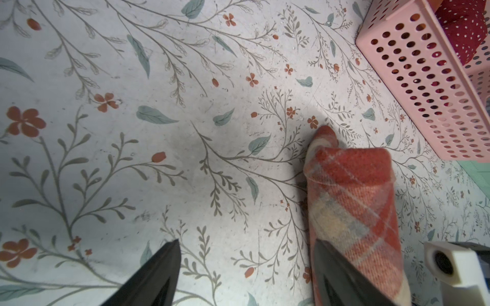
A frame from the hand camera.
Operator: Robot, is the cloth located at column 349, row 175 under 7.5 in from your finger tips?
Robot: yes
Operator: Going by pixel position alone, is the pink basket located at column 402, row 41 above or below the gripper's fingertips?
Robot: above
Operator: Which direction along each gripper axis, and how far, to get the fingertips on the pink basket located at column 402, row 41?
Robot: right 8.4 in / up 4.3 in / forward 8.2 in
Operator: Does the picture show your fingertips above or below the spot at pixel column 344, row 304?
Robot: above
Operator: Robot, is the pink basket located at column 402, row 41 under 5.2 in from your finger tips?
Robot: no
